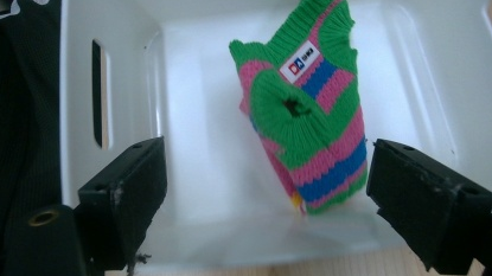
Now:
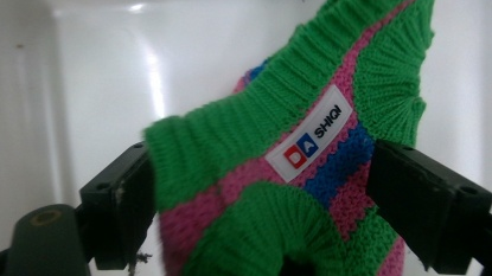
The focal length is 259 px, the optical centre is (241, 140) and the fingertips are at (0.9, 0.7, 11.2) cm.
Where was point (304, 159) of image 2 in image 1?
[298, 70]
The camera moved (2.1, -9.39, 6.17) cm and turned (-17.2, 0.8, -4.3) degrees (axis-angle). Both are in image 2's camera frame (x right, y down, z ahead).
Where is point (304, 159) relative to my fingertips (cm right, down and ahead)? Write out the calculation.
In image 1: (298, 70)
Lens distortion: small
With the camera's turn undone = (298, 70) rotated by (17.2, -0.8, 4.3) degrees = (311, -18)
Parallax in y = -18 − 159 = -177 px
Pixels from centre = -18 − 140 = -158 px
Depth = (focal length × move down − pixels from centre × move ahead) / parallax = (259 × (-9.39) − (-158) × 6.17) / (-177) = (-2432.01 − (-974.86)) / (-177) = -1457.15 / (-177) = 8.2 cm
Right of the camera = (x − centre x) × depth / focal length = (304 − 241) × 8.2 / 259 = 2.0 cm
Down from the camera = (y − centre y) × depth / focal length = (159 − 140) × 8.2 / 259 = 0.6 cm
Offset = (right, down, depth) − fingertips = (2.0, 0.6, 8.2) − (0.9, 0.7, 11.2) = (1.1, -0.1, -3.0) cm
Is that point where the fingertips would close? maybe
